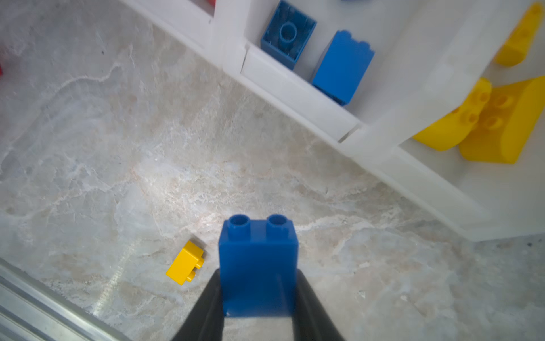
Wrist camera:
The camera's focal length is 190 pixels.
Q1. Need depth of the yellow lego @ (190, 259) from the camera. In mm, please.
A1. approx. 181 millimeters

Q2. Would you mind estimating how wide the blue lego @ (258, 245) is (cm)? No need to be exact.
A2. approx. 3 centimeters

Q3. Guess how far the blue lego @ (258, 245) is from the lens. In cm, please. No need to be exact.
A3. approx. 7 centimeters

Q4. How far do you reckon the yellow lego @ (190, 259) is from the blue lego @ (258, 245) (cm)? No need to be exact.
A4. approx. 14 centimeters

